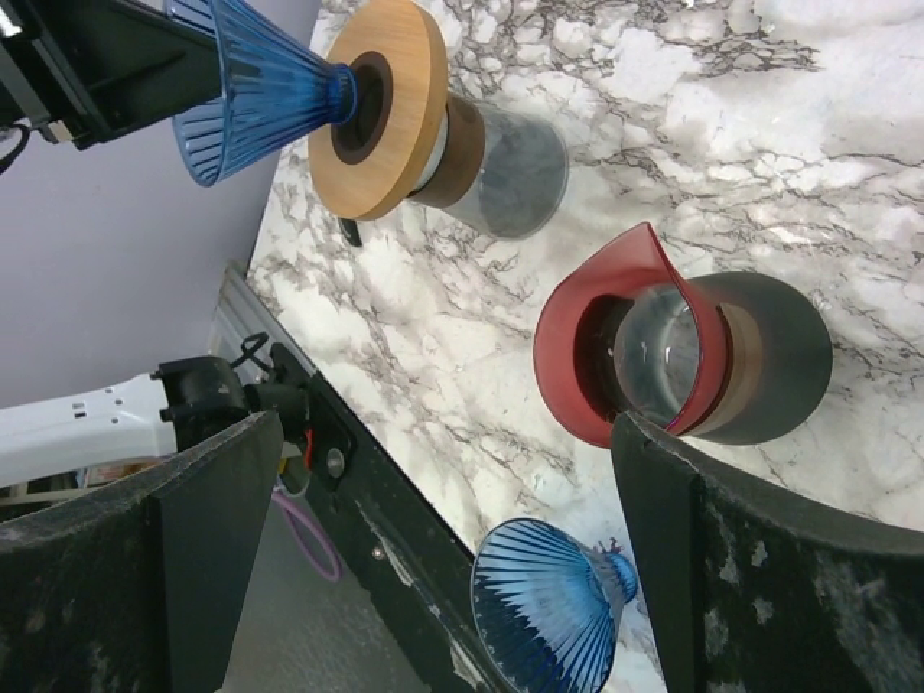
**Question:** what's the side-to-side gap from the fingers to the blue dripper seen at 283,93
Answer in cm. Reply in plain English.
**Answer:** To line the gripper up with the blue dripper seen at 283,93, it needs to move 7.9 centimetres left.

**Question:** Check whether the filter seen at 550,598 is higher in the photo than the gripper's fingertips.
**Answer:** No.

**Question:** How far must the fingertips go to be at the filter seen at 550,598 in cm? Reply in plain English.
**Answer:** Right now, the filter seen at 550,598 is 24.3 centimetres from the gripper tips.

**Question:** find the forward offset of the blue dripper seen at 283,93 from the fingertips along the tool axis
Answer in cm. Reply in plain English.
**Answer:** The approach-axis offset between the TCP and the blue dripper seen at 283,93 is 18.2 centimetres.

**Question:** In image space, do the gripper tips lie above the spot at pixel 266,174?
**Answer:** No.

